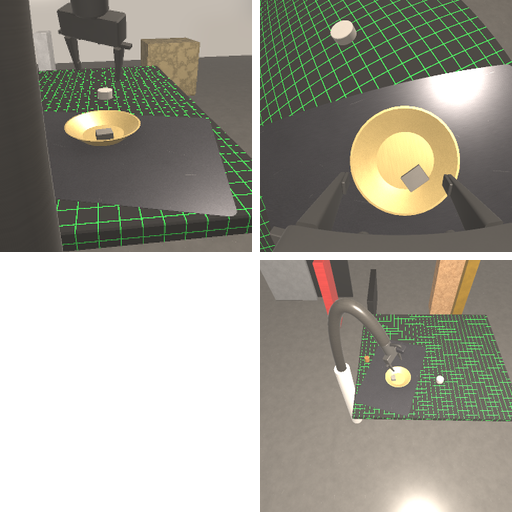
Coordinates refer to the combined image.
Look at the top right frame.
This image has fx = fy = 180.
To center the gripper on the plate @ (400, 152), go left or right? right
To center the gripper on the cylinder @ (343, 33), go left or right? left
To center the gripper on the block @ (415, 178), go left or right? right
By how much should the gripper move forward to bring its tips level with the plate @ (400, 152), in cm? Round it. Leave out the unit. 11
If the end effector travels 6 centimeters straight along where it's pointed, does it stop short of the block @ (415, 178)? yep
